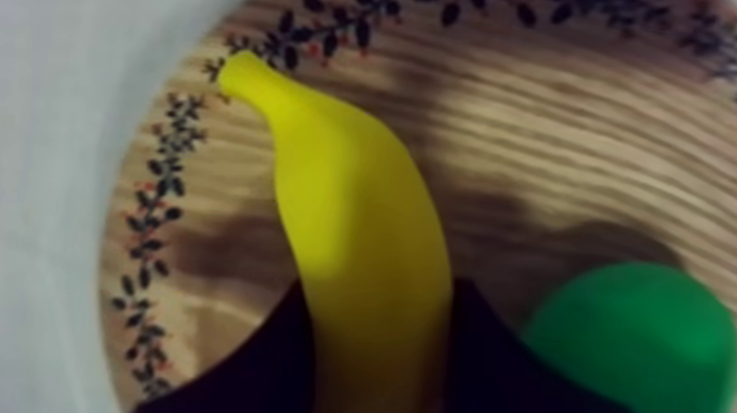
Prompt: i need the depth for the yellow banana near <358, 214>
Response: ~11.7 centimeters.

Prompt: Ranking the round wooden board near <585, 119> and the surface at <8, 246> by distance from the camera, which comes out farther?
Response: The surface at <8, 246>.

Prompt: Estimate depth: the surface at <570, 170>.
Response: ~15.2 centimeters.

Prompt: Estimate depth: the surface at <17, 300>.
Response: ~23.2 centimeters.

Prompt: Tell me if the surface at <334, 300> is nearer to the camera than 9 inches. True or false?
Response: True.

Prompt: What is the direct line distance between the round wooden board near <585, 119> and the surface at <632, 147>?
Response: ~1.7 centimeters.

